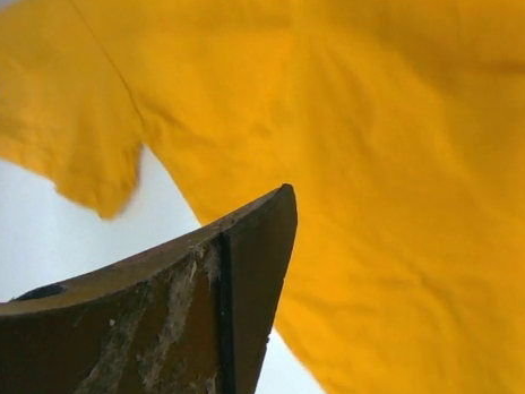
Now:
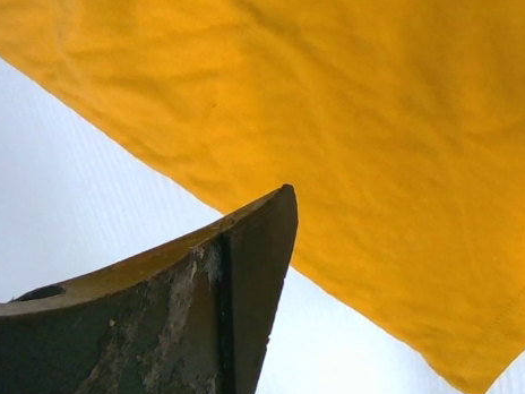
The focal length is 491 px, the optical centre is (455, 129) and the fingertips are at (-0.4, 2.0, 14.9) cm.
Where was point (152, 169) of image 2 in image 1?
[298, 362]
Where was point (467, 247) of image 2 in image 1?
out of view
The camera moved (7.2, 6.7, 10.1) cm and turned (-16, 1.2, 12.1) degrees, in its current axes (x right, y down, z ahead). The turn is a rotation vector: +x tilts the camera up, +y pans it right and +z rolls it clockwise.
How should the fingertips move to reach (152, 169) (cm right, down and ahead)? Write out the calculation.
In image 1: (298, 362)
Lens distortion: small
Without the rotation = (298, 362) rotated by (16, -1.2, -12.1) degrees = (336, 237)
Parallax in x = 336 - 152 = 184 px
Pixels from centre = 336 - 455 = -119 px
Depth = (focal length * move right - pixels from centre * move ahead) / parallax = (491 * 7.2 - (-119) * 10.1) / 184 = (3535.2 - (-1201.9)) / 184 = 4737.1 / 184 = 25.7 cm
Right of the camera ~ -16.0 cm
Down from the camera ~ 2.1 cm
From the fingertips = (right, down, depth) - fingertips = (-16.0, 2.1, 25.7) - (-0.4, 2.0, 14.9) = (-15.6, 0.1, 10.8) cm
If I closed now, would that point be between the fingertips? no
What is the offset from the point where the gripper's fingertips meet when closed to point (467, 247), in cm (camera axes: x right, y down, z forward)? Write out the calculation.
In image 1: out of view, so can't triangulate
Estimated depth ~ 23.8 cm
Right of the camera = (x - centre x) * depth / focal length = (467 - 455) * 23.8 / 491 = 0.6 cm
Down from the camera = (y - centre y) * depth / focal length = (247 - 129) * 23.8 / 491 = 5.7 cm
From the fingertips = (right, down, depth) - fingertips = (0.6, 5.7, 23.8) - (-0.4, 2.0, 14.9) = (1.0, 3.7, 8.9) cm
If I closed now, would that point be between the fingertips? no
